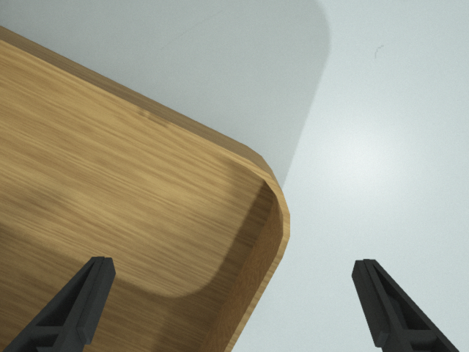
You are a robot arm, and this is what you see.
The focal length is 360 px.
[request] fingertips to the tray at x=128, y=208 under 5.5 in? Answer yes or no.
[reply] Yes.
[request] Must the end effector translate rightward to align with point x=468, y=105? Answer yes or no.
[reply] Yes.
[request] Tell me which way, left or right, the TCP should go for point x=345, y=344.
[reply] I'm going with right.
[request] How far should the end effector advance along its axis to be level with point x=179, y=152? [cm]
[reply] Close to 6.9 cm.
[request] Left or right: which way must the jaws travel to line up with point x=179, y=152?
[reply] Left!
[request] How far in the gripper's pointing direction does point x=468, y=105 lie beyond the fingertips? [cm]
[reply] 7.8 cm in the pointing direction.
